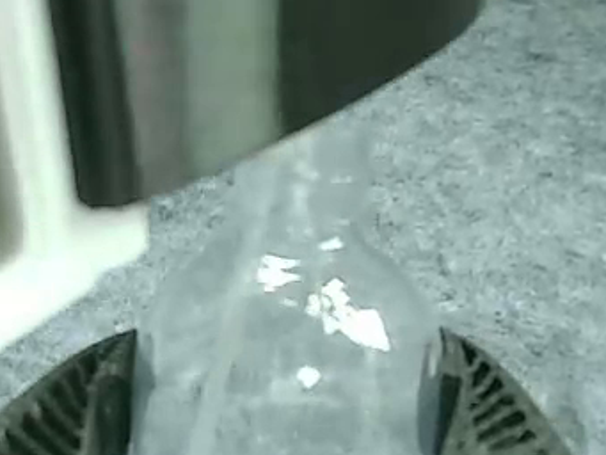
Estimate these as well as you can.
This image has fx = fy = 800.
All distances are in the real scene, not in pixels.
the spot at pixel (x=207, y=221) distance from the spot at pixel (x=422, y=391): 4 inches
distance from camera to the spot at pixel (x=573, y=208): 9 inches
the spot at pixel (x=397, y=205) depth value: 9 inches
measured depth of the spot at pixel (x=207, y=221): 8 inches
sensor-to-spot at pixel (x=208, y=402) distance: 4 inches
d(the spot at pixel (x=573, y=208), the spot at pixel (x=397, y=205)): 2 inches
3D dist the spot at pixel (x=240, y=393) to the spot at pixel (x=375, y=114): 6 inches
